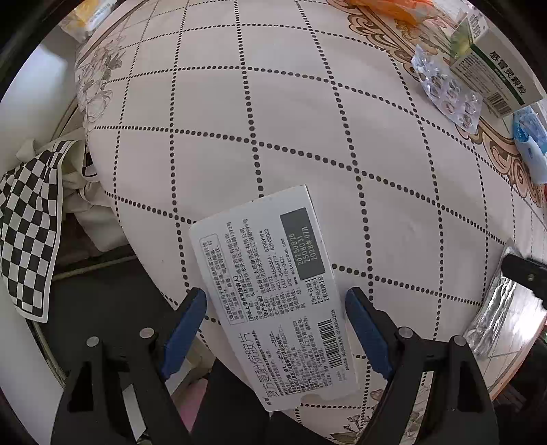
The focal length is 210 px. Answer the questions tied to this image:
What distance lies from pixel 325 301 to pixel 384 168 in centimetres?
10.9

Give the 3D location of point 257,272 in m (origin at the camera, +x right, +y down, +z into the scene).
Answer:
(-0.010, 0.024, 0.121)

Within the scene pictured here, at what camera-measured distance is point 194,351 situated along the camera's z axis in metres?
0.896

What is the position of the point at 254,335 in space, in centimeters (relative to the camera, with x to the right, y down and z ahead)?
(-1.4, 6.9, 12.6)

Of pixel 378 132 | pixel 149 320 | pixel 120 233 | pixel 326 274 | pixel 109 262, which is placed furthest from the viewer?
pixel 149 320

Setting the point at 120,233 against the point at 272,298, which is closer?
the point at 272,298

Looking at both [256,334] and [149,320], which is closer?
[256,334]

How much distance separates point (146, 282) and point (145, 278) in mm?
15

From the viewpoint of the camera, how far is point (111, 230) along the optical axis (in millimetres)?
430

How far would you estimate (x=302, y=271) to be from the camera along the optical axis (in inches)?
4.64

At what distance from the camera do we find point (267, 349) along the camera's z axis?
0.127 metres

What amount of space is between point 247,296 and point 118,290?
65.8cm

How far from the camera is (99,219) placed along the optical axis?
40.1 centimetres

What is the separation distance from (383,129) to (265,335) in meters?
0.179

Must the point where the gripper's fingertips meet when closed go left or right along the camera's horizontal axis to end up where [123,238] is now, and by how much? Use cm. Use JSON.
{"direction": "left", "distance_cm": 40.3}

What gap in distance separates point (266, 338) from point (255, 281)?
42mm

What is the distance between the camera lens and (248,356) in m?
0.130

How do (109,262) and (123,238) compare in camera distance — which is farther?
(109,262)

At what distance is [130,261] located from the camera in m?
0.629

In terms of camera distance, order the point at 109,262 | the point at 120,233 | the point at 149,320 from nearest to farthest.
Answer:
the point at 120,233 → the point at 109,262 → the point at 149,320

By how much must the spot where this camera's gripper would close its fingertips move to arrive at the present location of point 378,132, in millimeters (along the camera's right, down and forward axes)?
(84, -115, 9)

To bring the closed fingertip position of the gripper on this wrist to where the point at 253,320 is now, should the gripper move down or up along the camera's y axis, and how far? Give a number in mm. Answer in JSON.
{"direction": "down", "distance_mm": 22}

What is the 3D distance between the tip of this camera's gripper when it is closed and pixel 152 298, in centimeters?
75.4

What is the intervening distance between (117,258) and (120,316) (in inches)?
7.96

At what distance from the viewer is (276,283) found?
12.0 centimetres

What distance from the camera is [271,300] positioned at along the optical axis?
0.121 metres

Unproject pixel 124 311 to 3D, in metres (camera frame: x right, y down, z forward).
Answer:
(-0.494, 0.258, 0.514)
